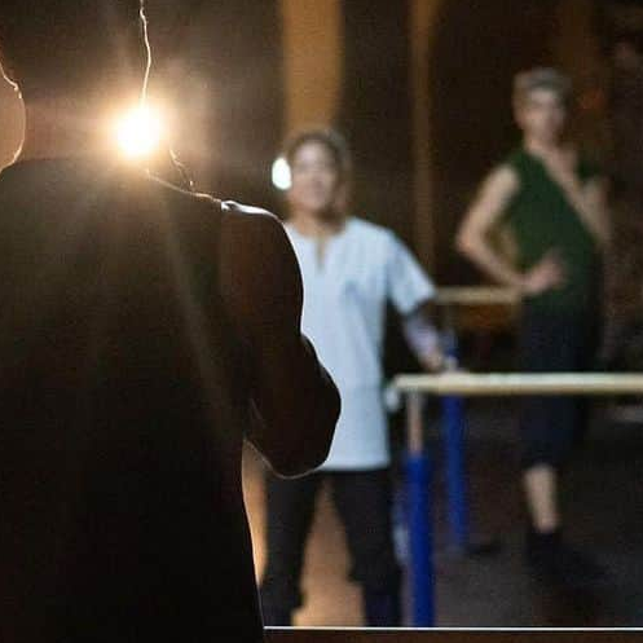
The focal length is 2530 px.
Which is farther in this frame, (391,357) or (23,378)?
(391,357)

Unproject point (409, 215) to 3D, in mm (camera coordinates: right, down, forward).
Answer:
(583, -704, 16787)

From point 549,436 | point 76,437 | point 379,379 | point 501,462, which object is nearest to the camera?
point 76,437

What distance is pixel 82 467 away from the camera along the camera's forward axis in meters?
2.28

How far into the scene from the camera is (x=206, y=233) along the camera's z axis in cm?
232

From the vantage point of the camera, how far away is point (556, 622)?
7.85 metres

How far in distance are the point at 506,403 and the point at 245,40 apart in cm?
290

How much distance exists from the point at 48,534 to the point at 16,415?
111 mm

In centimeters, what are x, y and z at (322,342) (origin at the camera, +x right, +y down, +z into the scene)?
(0, 5, 651)

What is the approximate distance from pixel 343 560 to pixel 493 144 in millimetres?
9335

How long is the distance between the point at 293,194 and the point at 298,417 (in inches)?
166

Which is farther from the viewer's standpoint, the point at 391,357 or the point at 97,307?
the point at 391,357

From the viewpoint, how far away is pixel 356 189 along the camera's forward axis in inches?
644

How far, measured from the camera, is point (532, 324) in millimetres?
8787

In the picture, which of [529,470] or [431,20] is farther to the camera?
[431,20]

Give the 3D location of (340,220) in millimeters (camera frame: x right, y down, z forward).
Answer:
(51, -265, 6643)

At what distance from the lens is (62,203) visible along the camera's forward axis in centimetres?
232

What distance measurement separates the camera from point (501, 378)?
6.71 m

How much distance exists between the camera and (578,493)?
11040mm

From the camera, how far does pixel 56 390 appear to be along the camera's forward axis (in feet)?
7.53

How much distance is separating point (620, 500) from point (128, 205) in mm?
8663

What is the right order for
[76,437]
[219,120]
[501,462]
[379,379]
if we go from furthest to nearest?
[219,120] → [501,462] → [379,379] → [76,437]

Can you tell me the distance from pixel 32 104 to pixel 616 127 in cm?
1195
